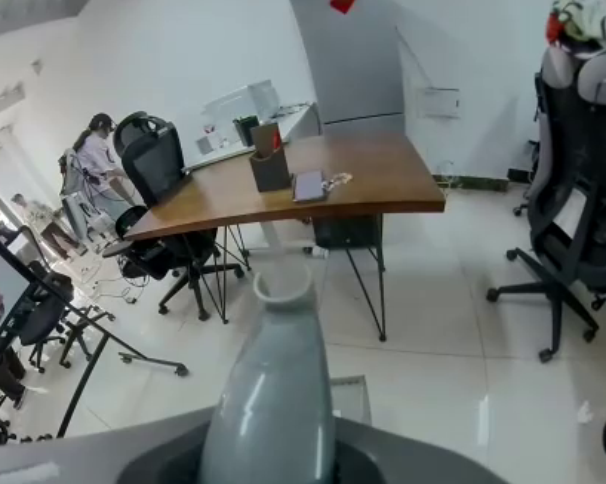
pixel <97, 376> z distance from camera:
94.4 cm
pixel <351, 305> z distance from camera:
114.9 cm
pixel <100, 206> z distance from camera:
156.2 cm
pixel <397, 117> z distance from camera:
136.8 cm
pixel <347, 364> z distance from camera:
89.9 cm
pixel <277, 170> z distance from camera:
59.2 cm
